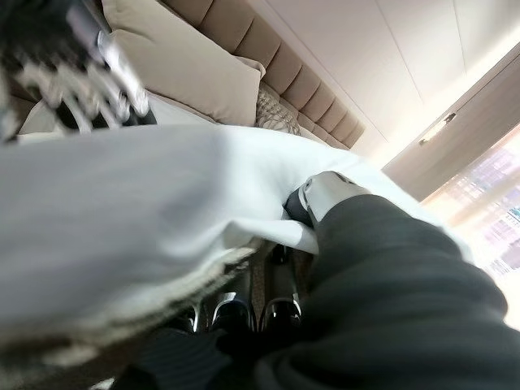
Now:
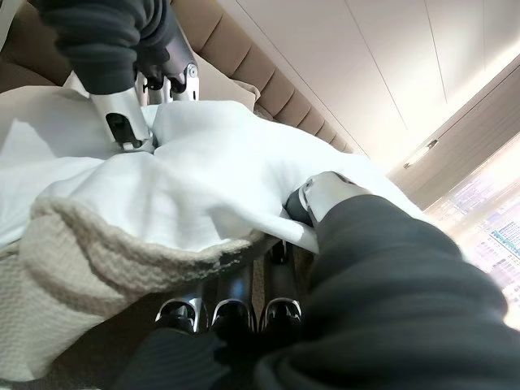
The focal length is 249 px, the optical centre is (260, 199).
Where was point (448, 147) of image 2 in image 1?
[466, 121]
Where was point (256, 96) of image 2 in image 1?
[261, 73]
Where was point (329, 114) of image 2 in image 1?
[340, 90]
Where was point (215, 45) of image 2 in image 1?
[215, 18]
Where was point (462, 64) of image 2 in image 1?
[484, 29]
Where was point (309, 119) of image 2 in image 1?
[318, 96]
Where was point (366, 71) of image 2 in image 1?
[380, 41]
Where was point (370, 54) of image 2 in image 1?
[385, 21]
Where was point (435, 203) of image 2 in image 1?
[450, 180]
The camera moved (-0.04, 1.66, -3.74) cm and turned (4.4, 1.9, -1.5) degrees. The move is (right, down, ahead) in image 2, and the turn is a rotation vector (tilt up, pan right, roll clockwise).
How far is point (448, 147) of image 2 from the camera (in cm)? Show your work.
Match in image 1: (466, 121)
Lens distortion: small
Without the rotation = (466, 121) rotated by (-4.4, -1.9, 1.5) degrees = (450, 148)
Parallax in x = 450 - 448 = 2 px, too small to triangulate
Depth by eye: about 233.3 cm
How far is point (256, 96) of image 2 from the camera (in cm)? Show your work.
Match in image 1: (261, 73)
Lens distortion: small
Without the rotation = (261, 73) rotated by (-4.4, -1.9, 1.5) degrees = (256, 96)
Parallax in x = 256 - 256 = 0 px, too small to triangulate
Depth by eye: about 129.6 cm
